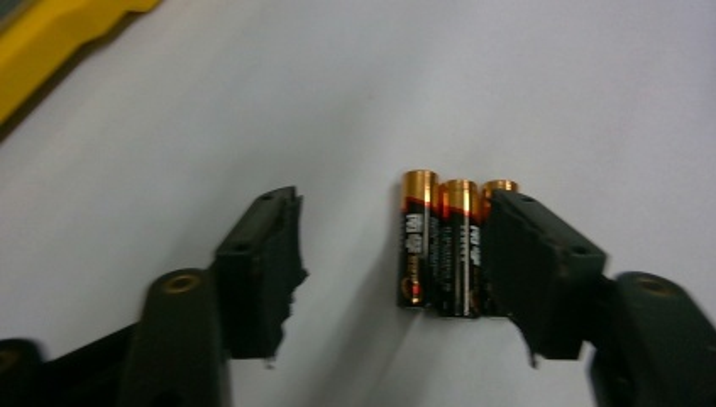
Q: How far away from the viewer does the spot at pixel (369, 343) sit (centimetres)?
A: 12.8 cm
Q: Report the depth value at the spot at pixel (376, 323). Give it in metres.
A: 0.131 m
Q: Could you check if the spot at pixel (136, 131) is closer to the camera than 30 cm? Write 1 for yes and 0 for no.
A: 1
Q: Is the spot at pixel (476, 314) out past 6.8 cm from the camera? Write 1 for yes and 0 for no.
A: 1
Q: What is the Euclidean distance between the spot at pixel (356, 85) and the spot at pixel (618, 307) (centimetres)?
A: 12.8 cm
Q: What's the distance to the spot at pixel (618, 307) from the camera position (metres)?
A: 0.063 m
